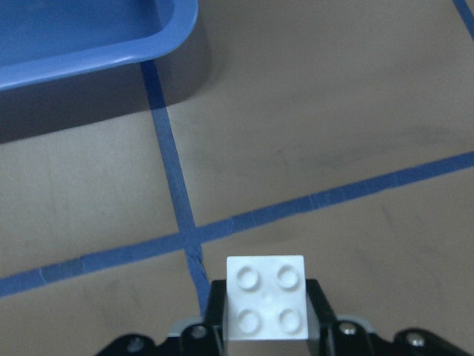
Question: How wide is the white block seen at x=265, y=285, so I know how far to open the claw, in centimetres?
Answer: ~3 cm

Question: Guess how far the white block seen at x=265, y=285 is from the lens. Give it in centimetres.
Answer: ~14 cm

